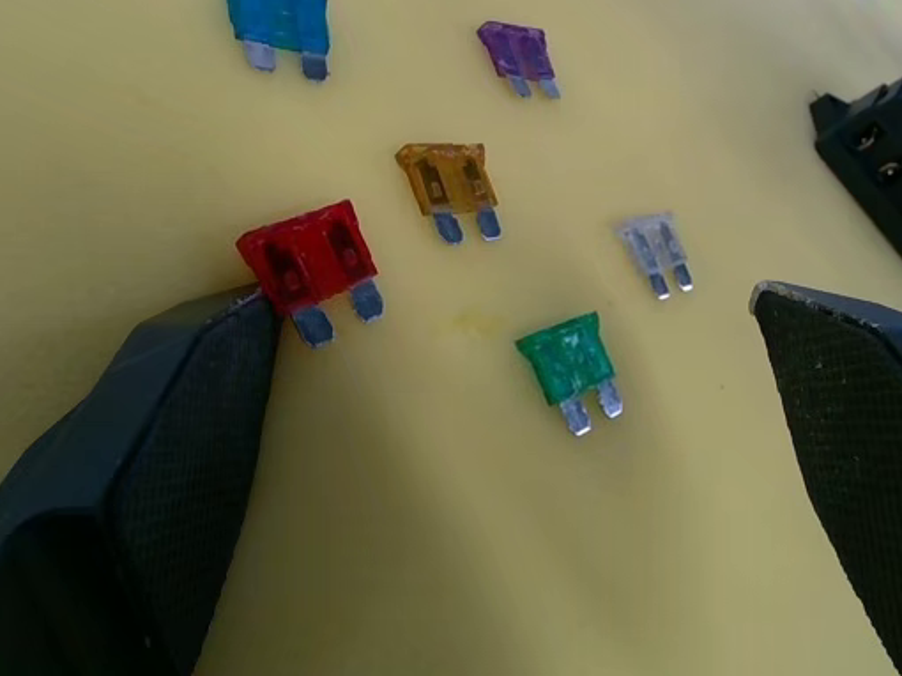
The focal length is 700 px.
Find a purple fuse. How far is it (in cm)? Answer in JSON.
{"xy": [517, 48], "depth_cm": 15.7}
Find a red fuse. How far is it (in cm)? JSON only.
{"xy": [308, 259], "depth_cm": 9.7}
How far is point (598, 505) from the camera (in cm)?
11.7
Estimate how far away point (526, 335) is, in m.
0.123
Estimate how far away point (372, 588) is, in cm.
9.0
